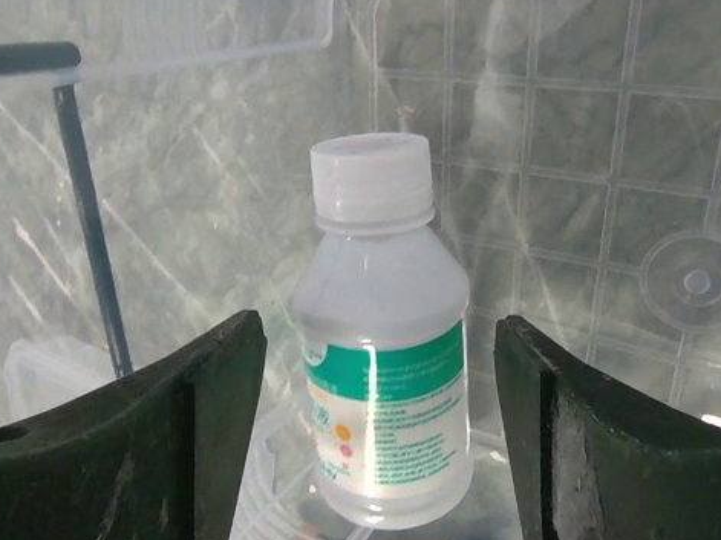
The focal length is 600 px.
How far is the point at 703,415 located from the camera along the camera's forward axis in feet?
0.48

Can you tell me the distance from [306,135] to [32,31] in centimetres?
13.7

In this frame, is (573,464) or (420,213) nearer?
(573,464)

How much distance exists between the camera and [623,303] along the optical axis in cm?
14.9

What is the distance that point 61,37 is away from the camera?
0.23m

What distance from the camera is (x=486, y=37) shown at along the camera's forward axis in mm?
144

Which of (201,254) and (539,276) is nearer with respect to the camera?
(539,276)

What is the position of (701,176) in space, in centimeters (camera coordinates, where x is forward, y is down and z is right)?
(12.8, -2.1, 7.6)

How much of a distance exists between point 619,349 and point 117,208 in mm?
201

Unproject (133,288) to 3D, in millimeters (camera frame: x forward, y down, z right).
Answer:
(270, 8, -98)

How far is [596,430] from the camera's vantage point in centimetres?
7.2

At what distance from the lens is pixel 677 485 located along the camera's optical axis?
0.05m

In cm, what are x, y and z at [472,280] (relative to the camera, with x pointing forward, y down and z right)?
(17.2, 0.3, 3.2)

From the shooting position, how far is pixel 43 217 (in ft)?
0.95

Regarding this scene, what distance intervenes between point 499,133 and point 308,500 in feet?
0.58

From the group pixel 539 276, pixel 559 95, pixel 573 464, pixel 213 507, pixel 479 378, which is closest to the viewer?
pixel 573 464

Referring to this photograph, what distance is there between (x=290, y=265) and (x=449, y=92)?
0.09 meters

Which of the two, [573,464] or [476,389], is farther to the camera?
[476,389]

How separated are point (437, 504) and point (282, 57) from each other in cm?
13.4

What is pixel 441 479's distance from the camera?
156 mm

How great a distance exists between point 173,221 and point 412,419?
0.14 meters

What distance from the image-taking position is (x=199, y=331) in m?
0.26

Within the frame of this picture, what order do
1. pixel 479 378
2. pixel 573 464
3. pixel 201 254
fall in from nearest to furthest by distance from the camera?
pixel 573 464 → pixel 479 378 → pixel 201 254
